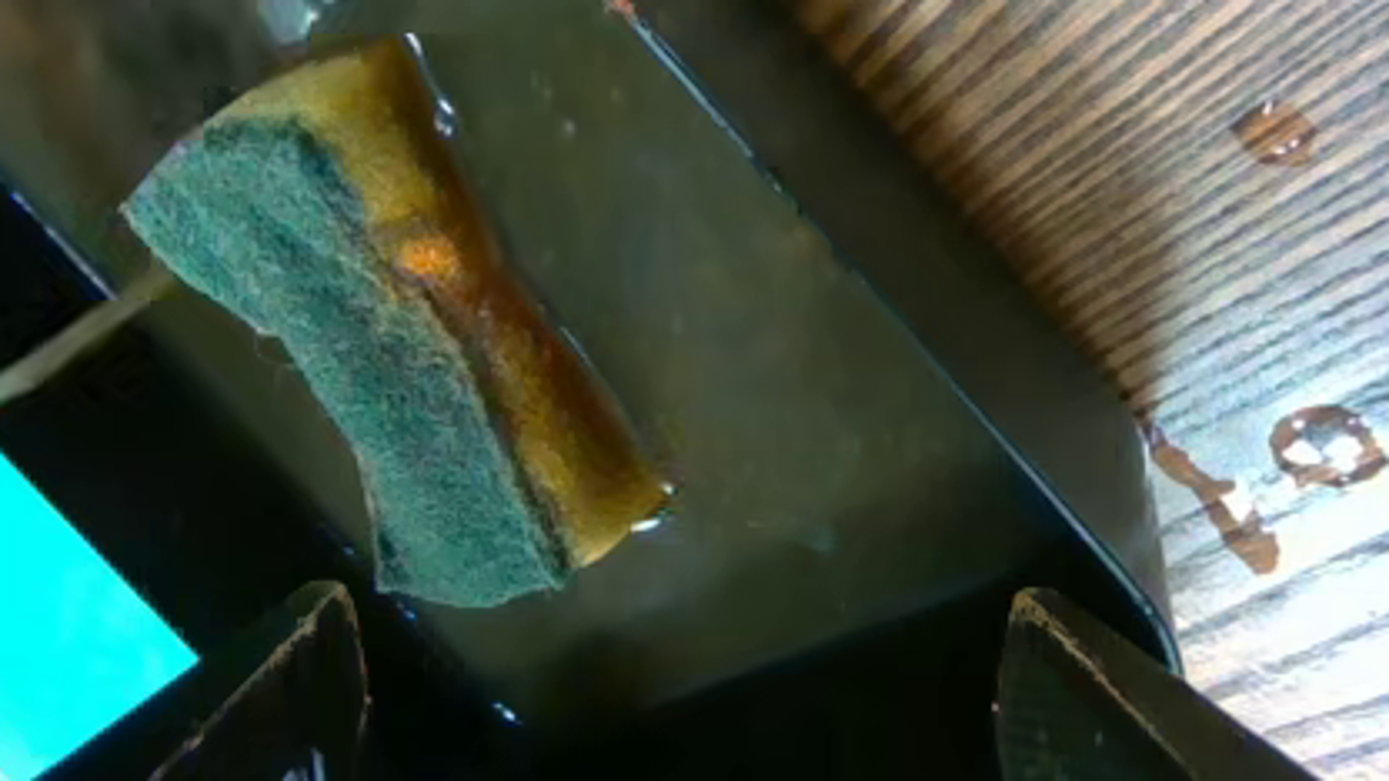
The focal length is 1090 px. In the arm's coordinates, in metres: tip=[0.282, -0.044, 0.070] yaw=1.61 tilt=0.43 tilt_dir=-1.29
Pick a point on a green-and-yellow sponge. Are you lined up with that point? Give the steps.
Green-and-yellow sponge: at (402, 332)
Spot straight below the gripper: (898, 250)
Error right in the picture ≈ -0.070 m
Error up in the picture ≈ -0.018 m
Picture right, in the arm's axes = (cos(yaw), sin(yaw)) = (cos(1.61), sin(1.61)) = (-0.039, 0.999)
Picture up, in the arm's axes = (-sin(yaw), cos(yaw)) = (-0.999, -0.039)
Move = error right × picture right + error up × picture up = -0.070 × (-0.039, 0.999) + (-0.018) × (-0.999, -0.039) = (0.021, -0.069) m
Target = tip + move = (0.282, -0.044) + (0.021, -0.069) = (0.303, -0.113) m
Length of the move = √(0.021² + (-0.069)²) = 0.072 m
Lined up (within 0.02 m)? 0.072 ≥ 0.02, so no
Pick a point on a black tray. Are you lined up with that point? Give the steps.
Black tray: at (919, 445)
Spot straight below the gripper: (898, 250)
Error right in the picture ≈ 0.008 m
Error up in the picture ≈ -0.033 m
Picture right, in the arm's axes = (cos(yaw), sin(yaw)) = (cos(1.61), sin(1.61)) = (-0.039, 0.999)
Picture up, in the arm's axes = (-sin(yaw), cos(yaw)) = (-0.999, -0.039)
Move = error right × picture right + error up × picture up = 0.008 × (-0.039, 0.999) + (-0.033) × (-0.999, -0.039) = (0.033, 0.009) m
Target = tip + move = (0.282, -0.044) + (0.033, 0.009) = (0.315, -0.035) m
Length of the move = √(0.033² + 0.009²) = 0.034 m
Lined up (within 0.02 m)? 0.034 ≥ 0.02, so no
